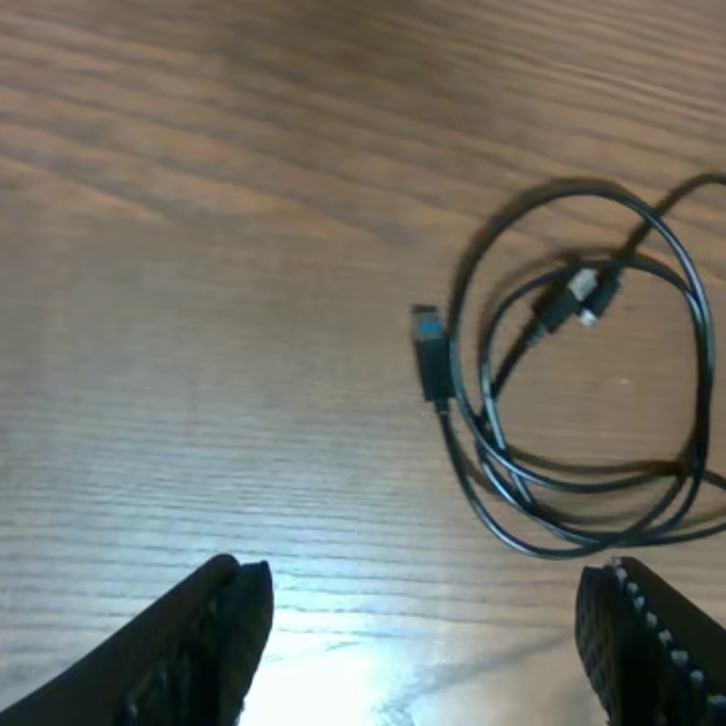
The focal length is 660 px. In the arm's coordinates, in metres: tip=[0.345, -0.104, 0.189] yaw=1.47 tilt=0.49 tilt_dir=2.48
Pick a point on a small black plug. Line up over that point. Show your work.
Small black plug: pixel (428, 325)
Where the gripper would land: (298, 418)
Offset right in the image ~ 0.058 m
Offset up in the image ~ 0.041 m
Image right, in the arm's axes = (cos(yaw), sin(yaw)) = (cos(1.47), sin(1.47)) = (0.101, 0.995)
Image up, in the arm's axes = (-sin(yaw), cos(yaw)) = (-0.995, 0.101)
Move = offset right * image right + offset up * image up = 0.058 * (0.101, 0.995) + 0.041 * (-0.995, 0.101) = (-0.035, 0.062) m
Target = tip + move = (0.345, -0.104) + (-0.035, 0.062) = (0.310, -0.042) m
Distance to move = sqrt((-0.035)**2 + 0.062**2) = 0.071 m
Lined up to begin with (within 0.02 m)? 0.071 >= 0.02, so no
